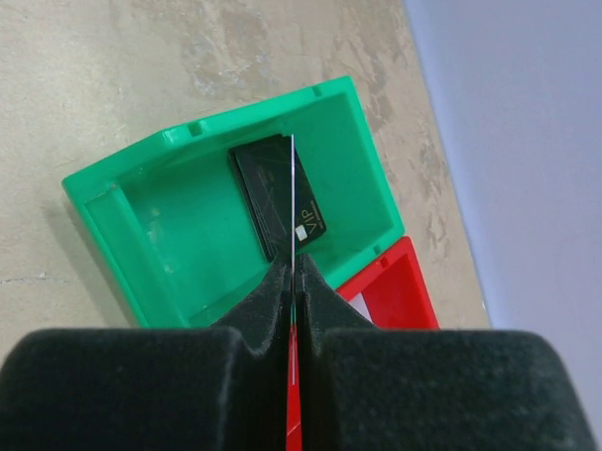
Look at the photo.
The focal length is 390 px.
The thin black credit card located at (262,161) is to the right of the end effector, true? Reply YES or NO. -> NO
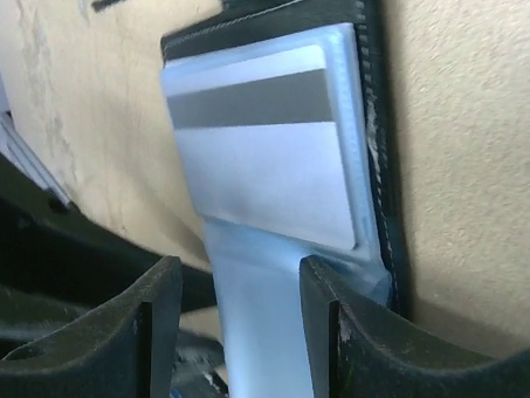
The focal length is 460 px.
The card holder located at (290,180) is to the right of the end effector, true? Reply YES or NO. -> YES
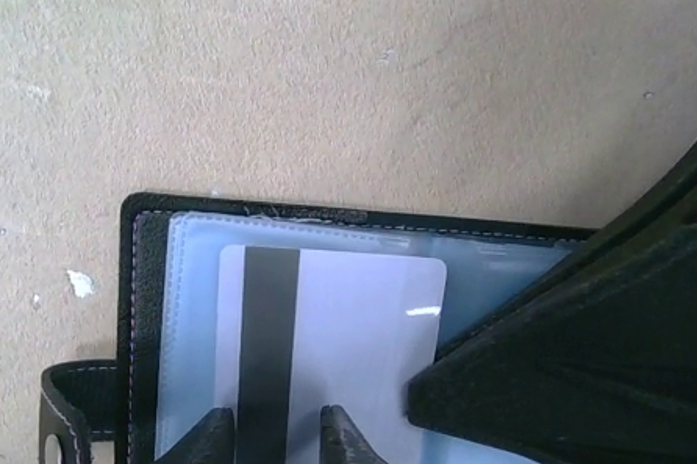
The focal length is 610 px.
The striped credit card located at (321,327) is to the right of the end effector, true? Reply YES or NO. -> YES
